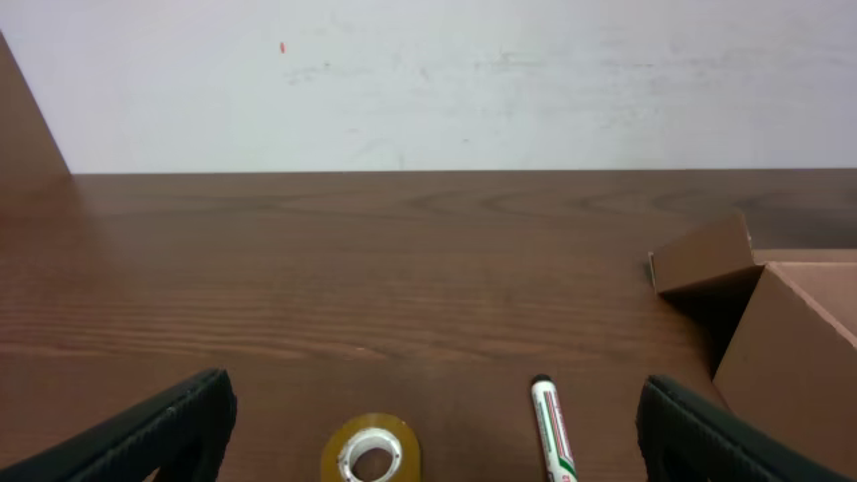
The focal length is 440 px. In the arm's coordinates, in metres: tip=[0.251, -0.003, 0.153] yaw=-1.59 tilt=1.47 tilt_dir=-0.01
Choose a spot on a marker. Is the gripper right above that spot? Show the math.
Marker: pixel (545, 400)
Where the gripper would land: below the picture
Gap right in the picture ≈ 0.067 m
Gap up in the picture ≈ 0.114 m
Picture right, in the arm's axes = (cos(yaw), sin(yaw)) = (cos(-1.59), sin(-1.59)) = (-0.019, -1.000)
Picture up, in the arm's axes = (-sin(yaw), cos(yaw)) = (1.000, -0.019)
Move = gap right * picture right + gap up * picture up = 0.067 * (-0.019, -1.000) + 0.114 * (1.000, -0.019) = (0.113, -0.069) m
New position = tip + move = (0.251, -0.003) + (0.113, -0.069) = (0.364, -0.072) m
Distance to move = sqrt(0.113^2 + (-0.069)^2) = 0.132 m
Lined up (within 0.02 m)? 0.132 >= 0.02, so no
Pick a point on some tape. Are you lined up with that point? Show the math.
Tape: pixel (372, 430)
Where the gripper would land: below the picture
Gap right in the picture ≈ -0.038 m
Gap up in the picture ≈ 0.093 m
Picture right, in the arm's axes = (cos(yaw), sin(yaw)) = (cos(-1.59), sin(-1.59)) = (-0.019, -1.000)
Picture up, in the arm's axes = (-sin(yaw), cos(yaw)) = (1.000, -0.019)
Move = gap right * picture right + gap up * picture up = -0.038 * (-0.019, -1.000) + 0.093 * (1.000, -0.019) = (0.094, 0.036) m
New position = tip + move = (0.251, -0.003) + (0.094, 0.036) = (0.345, 0.033) m
Distance to move = sqrt(0.094^2 + 0.036^2) = 0.101 m
Lined up (within 0.02 m)? 0.101 >= 0.02, so no
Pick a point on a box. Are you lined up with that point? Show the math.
Box: pixel (786, 368)
Where the gripper would land: below the picture
Gap right in the picture ≈ 0.186 m
Gap up in the picture ≈ 0.098 m
Picture right, in the arm's axes = (cos(yaw), sin(yaw)) = (cos(-1.59), sin(-1.59)) = (-0.019, -1.000)
Picture up, in the arm's axes = (-sin(yaw), cos(yaw)) = (1.000, -0.019)
Move = gap right * picture right + gap up * picture up = 0.186 * (-0.019, -1.000) + 0.098 * (1.000, -0.019) = (0.094, -0.188) m
New position = tip + move = (0.251, -0.003) + (0.094, -0.188) = (0.345, -0.191) m
Distance to move = sqrt(0.094^2 + (-0.188)^2) = 0.210 m
Lined up (within 0.02 m)? 0.210 >= 0.02, so no
